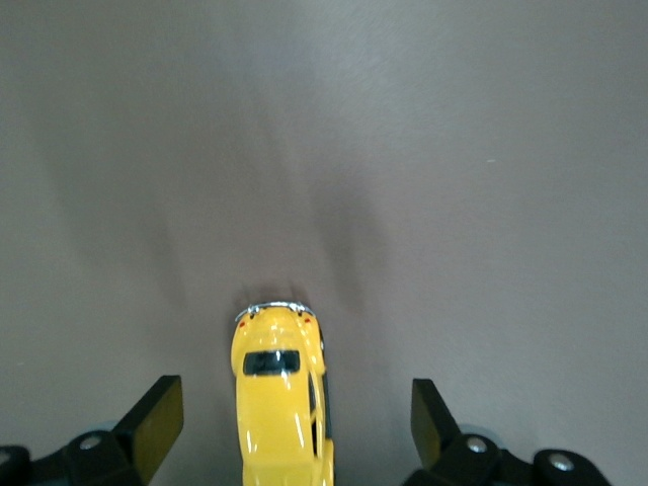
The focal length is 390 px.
1. The car at pixel (278, 400) and point (392, 444): how much farther off is the second one (millimeters)? Digits only.
40
2. What depth does the camera see point (404, 178) at (millimeters)? Digits only.
199
3. Depth to point (258, 348), please. Use millimeters. Digits only.
179
4. Estimate the camera's range to point (402, 322). Use millimeters. Digits only.
207
5. How far is point (352, 106) from where the picture was taken (millimeters)? Digits only.
197
6. distance point (402, 322) and the car at pixel (278, 400)
Use millimeters. Digits only.
75
7. What is the true 3D distance from point (258, 348) to point (573, 310) (millimeters)? Digits only.
162
8. What's the distance from my viewpoint to point (573, 310) (millimeters)? Digits only.
202
